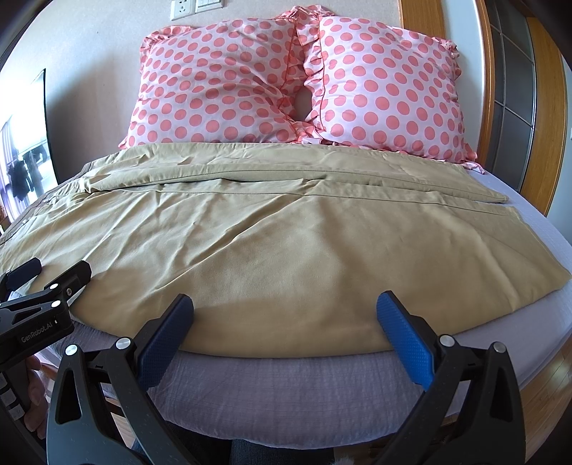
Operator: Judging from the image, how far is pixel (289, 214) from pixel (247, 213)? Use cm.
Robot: 3.7cm
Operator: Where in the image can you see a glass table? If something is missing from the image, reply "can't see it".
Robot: can't see it
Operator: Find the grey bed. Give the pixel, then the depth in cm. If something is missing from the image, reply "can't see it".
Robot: (286, 386), 8.4cm
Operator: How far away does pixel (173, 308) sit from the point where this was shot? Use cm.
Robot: 9.0cm
